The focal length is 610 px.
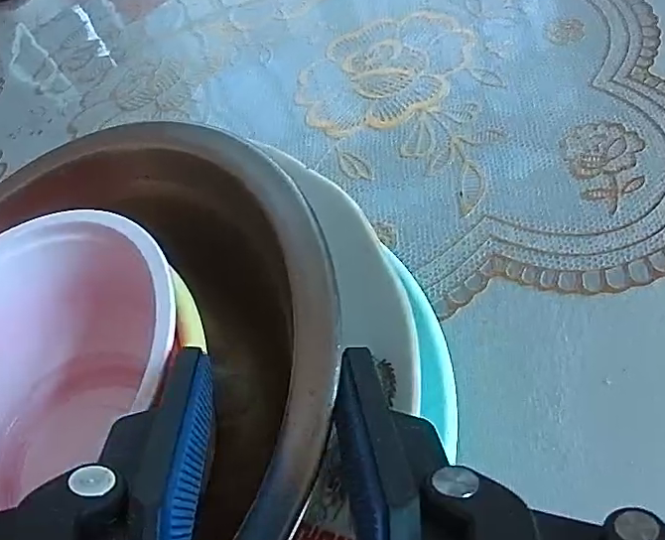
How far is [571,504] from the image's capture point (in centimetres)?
15.2

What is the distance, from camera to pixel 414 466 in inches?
3.45

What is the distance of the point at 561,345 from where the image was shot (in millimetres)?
179

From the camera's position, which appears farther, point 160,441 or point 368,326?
point 368,326

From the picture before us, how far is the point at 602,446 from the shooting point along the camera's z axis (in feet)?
0.516

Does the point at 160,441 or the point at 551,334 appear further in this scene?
the point at 551,334

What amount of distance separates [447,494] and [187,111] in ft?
0.943

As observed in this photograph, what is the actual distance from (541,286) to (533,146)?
0.205ft

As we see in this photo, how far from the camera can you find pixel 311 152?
0.879 ft

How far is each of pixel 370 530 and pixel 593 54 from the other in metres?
0.235

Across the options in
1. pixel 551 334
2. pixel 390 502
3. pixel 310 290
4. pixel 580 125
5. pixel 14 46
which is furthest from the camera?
pixel 14 46

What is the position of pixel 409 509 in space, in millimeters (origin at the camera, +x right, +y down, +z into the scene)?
(11, 33, 78)

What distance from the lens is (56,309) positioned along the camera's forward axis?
0.573ft

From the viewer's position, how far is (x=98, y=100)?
0.369 meters

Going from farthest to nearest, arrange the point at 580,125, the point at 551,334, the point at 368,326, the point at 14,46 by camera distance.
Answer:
1. the point at 14,46
2. the point at 580,125
3. the point at 551,334
4. the point at 368,326

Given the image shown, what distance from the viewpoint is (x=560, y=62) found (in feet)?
0.806

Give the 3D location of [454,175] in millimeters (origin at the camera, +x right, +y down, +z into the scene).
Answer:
(47, -36, 232)

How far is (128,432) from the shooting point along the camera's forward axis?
9.4 centimetres

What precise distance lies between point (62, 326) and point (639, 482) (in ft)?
0.581

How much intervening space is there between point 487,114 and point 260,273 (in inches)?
5.75

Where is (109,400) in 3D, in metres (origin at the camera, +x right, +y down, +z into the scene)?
(-0.068, 0.042, 0.177)

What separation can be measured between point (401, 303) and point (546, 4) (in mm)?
209

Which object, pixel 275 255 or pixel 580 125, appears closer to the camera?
pixel 275 255
